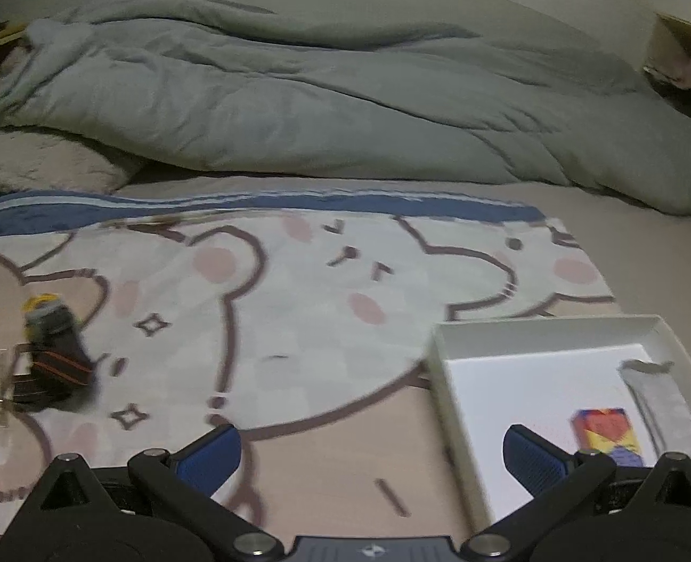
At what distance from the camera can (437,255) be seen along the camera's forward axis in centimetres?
48.3

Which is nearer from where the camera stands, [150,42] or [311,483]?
[311,483]

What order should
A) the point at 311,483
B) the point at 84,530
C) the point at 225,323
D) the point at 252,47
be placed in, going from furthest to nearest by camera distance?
1. the point at 252,47
2. the point at 225,323
3. the point at 311,483
4. the point at 84,530

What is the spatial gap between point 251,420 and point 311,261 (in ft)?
0.641

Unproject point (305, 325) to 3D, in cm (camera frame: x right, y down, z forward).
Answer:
(-3.9, 4.3, 38.4)

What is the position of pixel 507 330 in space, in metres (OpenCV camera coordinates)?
(0.156, 0.046, 0.360)

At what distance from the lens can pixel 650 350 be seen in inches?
15.41

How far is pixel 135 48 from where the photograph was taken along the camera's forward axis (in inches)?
22.29

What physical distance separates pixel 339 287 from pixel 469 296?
0.499ft

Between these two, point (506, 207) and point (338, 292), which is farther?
point (506, 207)

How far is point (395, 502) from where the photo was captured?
0.847 ft

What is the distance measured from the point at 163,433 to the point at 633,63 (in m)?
1.770

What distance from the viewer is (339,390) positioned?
0.334m

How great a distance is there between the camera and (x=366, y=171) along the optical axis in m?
0.657

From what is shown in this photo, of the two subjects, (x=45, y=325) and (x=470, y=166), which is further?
(x=470, y=166)

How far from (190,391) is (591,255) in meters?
0.624

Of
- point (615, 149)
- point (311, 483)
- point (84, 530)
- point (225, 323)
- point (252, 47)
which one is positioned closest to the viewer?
point (84, 530)

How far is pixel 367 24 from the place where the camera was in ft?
2.711

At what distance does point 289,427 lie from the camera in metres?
0.301

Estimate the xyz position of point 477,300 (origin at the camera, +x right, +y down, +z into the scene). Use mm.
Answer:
(152, 21, 445)

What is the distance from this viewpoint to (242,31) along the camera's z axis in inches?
28.71

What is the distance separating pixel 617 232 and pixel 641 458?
0.557m

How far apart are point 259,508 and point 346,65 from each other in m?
0.725
